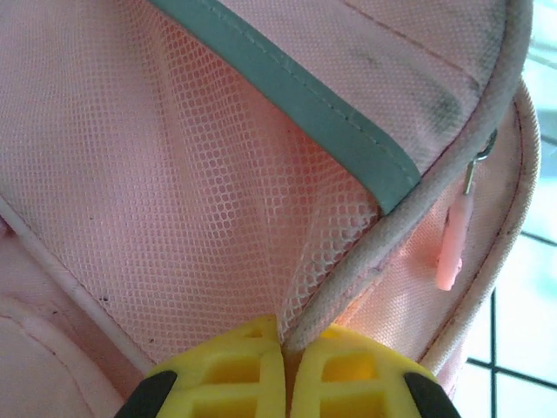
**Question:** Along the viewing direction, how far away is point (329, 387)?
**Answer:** Close to 5.9 centimeters.

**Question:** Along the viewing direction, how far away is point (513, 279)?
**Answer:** Close to 23.5 centimeters.

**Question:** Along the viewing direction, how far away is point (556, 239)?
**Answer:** Close to 25.6 centimeters.

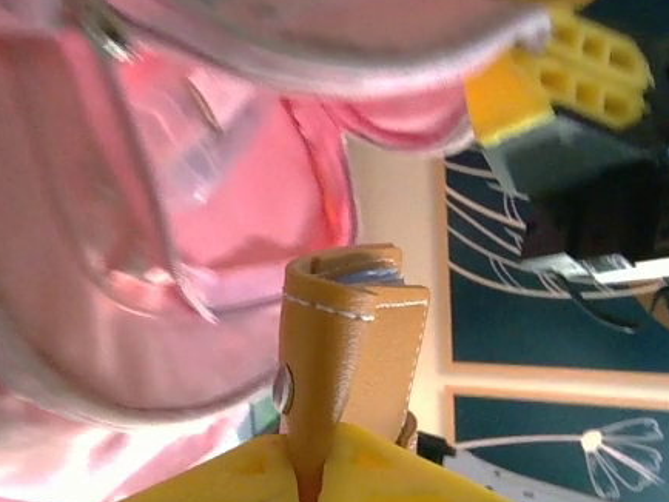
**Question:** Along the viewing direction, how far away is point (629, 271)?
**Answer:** Close to 25.0 centimeters.

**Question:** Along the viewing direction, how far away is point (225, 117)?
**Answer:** Close to 24.4 centimeters.

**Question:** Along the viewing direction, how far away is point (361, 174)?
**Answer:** Close to 81.4 centimeters.

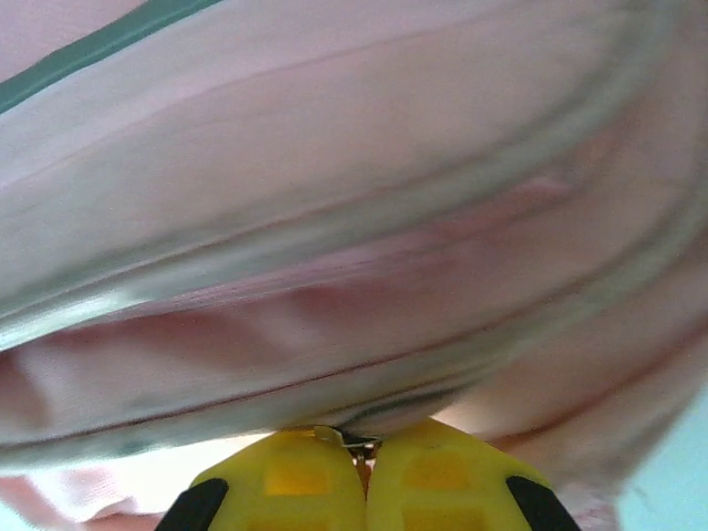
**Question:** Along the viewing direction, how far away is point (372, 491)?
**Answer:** Close to 6.0 centimeters.

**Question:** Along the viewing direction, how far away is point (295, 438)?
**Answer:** Close to 7.5 centimeters.

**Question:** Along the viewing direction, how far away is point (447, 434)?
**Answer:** Close to 7.6 centimeters.

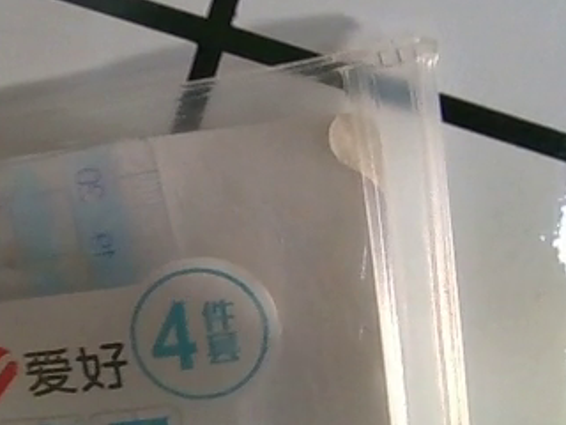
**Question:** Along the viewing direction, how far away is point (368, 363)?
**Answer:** Close to 11.4 centimeters.

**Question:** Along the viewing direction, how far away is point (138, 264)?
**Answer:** Close to 10.6 centimeters.

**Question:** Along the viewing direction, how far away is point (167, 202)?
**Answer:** Close to 10.8 centimeters.

